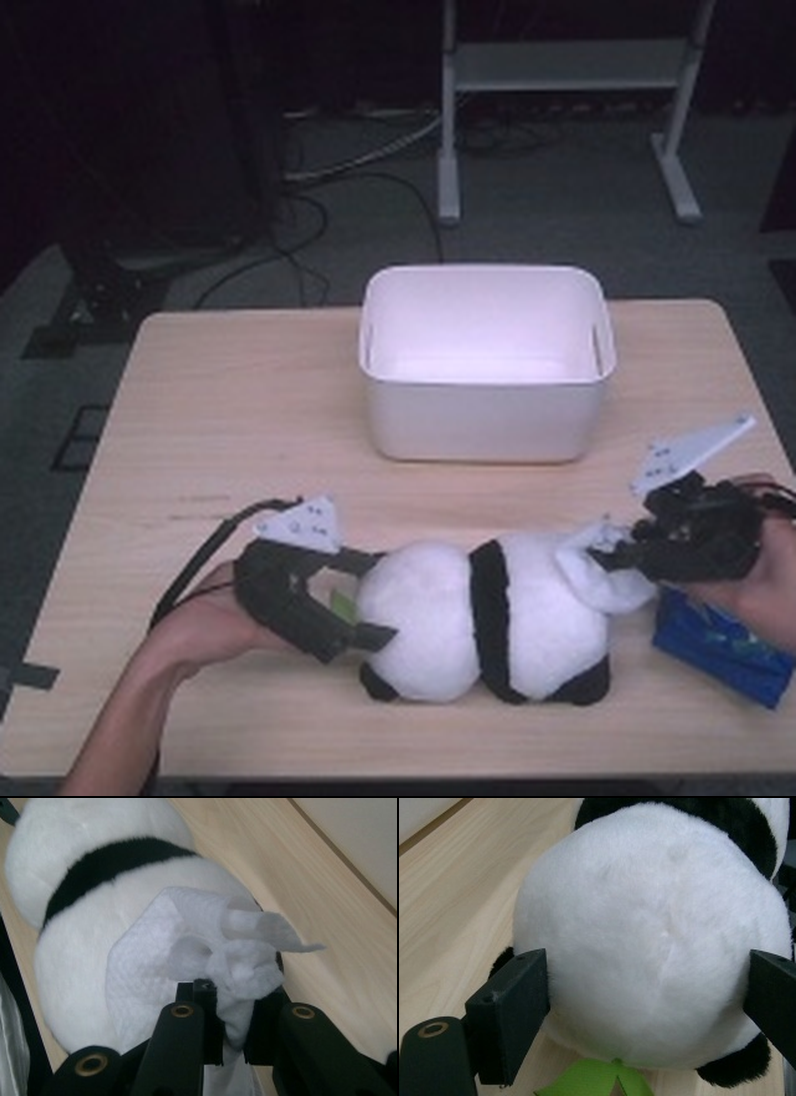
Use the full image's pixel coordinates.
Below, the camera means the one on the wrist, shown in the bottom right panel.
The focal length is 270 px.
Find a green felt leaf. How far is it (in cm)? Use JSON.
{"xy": [595, 1080], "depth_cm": 10.0}
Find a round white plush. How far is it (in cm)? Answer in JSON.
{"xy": [651, 933], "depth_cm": 9.2}
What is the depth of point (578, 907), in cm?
8.7
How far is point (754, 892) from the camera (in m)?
0.102
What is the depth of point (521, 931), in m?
0.096
